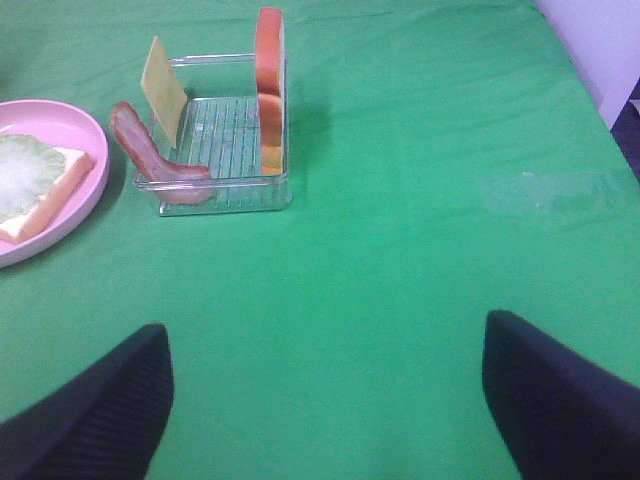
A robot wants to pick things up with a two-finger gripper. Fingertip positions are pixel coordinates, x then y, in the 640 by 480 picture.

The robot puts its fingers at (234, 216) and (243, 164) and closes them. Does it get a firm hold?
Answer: No

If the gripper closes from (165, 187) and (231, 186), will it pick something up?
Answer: No

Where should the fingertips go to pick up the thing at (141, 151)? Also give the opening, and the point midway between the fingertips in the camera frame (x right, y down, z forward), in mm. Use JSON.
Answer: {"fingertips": [[213, 211], [217, 160]], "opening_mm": 66, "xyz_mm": [-98, -35, 469]}

